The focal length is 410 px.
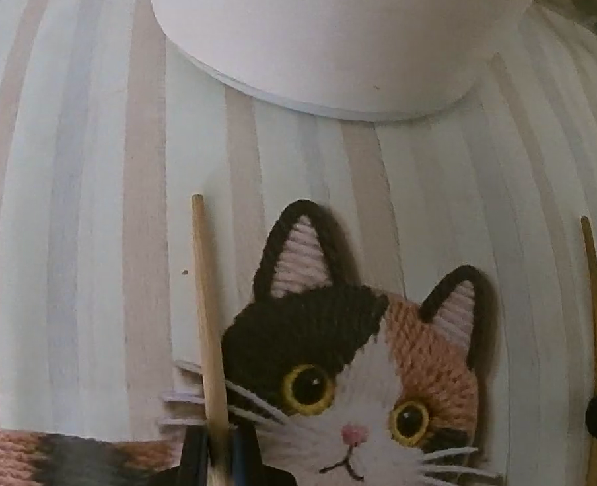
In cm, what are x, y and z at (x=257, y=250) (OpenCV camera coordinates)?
(-1.4, 0.3, 13.6)

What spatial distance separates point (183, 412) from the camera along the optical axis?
0.116 metres

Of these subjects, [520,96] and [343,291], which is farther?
[520,96]

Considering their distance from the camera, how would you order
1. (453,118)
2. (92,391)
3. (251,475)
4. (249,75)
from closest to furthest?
(251,475)
(92,391)
(249,75)
(453,118)

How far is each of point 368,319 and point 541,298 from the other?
0.084 meters

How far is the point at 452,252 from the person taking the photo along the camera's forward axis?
0.148 m

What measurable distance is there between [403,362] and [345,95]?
9.5 cm

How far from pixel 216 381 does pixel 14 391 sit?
2.90 inches

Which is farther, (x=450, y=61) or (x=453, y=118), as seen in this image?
(x=453, y=118)

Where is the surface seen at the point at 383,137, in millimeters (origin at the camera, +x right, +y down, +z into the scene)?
(35, -43, 158)

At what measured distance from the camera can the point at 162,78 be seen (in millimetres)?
152

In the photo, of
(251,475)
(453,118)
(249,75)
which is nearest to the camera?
(251,475)

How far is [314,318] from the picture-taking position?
13.2 cm

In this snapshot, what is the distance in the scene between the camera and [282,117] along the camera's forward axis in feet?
0.504

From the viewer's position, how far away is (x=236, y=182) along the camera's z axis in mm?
142

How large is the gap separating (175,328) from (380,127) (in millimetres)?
111

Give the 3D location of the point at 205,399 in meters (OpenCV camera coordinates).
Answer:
(-0.029, 0.049, 0.117)

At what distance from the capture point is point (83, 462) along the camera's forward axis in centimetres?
10.4

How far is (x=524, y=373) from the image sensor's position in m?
0.141

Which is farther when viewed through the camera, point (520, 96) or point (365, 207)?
point (520, 96)

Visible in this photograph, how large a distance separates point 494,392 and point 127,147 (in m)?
0.168

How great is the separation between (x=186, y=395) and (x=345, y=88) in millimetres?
117

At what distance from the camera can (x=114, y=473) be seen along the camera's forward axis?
105mm
